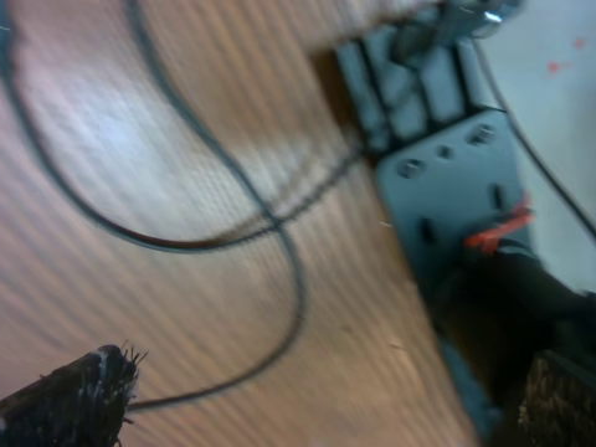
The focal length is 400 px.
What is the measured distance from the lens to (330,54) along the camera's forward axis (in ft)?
0.639

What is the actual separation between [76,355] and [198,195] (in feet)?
0.389

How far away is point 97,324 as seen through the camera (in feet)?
0.765

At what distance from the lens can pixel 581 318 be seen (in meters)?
0.144

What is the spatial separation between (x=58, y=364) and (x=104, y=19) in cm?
18.5

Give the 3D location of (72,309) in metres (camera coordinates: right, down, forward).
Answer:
(-0.121, 0.046, 0.227)

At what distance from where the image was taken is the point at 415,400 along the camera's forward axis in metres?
0.295

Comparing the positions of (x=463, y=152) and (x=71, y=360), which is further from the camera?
(x=71, y=360)

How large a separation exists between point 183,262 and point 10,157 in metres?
0.091

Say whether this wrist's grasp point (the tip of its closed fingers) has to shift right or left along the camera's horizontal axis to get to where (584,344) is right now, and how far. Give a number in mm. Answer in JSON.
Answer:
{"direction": "right", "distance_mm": 99}

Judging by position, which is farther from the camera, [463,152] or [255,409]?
[255,409]

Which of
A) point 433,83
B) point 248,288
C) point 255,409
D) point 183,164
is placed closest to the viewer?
point 433,83

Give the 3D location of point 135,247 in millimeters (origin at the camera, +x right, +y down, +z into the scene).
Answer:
(-84, 13, 219)

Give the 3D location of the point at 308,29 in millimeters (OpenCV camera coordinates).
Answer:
(5, -92, 189)

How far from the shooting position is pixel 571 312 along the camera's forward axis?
5.86 inches

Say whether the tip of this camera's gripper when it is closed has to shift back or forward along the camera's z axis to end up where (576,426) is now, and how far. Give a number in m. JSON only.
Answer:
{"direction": "back", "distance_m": 0.020}

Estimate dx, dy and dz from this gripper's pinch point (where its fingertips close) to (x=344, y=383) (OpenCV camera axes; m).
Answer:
(0.024, 0.076, 0.183)

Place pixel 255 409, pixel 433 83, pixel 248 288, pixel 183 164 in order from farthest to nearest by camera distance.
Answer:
1. pixel 255 409
2. pixel 248 288
3. pixel 183 164
4. pixel 433 83

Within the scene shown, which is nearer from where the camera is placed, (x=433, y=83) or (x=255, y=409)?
(x=433, y=83)

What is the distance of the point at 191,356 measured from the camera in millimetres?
250

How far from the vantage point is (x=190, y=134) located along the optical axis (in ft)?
0.658

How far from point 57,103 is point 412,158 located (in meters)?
0.168

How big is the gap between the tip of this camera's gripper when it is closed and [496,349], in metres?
0.084

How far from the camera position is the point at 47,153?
0.196 meters

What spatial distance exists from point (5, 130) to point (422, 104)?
190mm

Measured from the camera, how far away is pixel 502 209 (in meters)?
0.208

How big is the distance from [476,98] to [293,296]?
0.486ft
